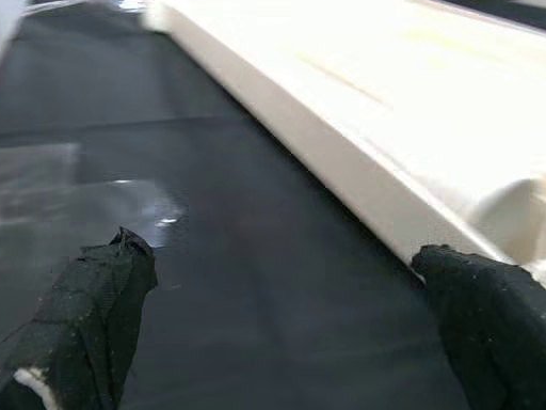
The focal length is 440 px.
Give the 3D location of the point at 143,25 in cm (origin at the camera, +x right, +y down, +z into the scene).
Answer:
(-13.5, -18.8, 45.4)

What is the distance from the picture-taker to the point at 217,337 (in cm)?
15.3

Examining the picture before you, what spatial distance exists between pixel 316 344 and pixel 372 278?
44 millimetres

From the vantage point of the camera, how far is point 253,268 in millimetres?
183

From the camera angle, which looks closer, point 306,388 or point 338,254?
point 306,388

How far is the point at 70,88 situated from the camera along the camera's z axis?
1.036 feet

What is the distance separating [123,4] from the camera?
1.684ft

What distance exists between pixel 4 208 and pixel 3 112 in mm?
110

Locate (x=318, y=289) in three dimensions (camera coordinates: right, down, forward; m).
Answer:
(0.018, 0.034, 0.177)

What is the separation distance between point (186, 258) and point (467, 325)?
0.12 meters

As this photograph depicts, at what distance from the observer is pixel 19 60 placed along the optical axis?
0.35m

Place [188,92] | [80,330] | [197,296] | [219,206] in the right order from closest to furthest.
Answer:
[80,330]
[197,296]
[219,206]
[188,92]

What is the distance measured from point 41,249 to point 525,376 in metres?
0.17

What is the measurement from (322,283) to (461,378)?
96mm

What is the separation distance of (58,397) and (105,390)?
0.01 meters

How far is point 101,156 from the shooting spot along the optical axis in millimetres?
244

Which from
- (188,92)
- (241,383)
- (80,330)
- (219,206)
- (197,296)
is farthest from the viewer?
(188,92)

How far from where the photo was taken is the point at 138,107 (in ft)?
0.98

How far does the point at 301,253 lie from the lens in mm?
194

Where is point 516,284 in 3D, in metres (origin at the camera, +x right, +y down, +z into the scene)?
(0.041, 0.013, 0.075)

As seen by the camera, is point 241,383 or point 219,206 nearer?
point 241,383

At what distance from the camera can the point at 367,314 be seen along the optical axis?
169mm
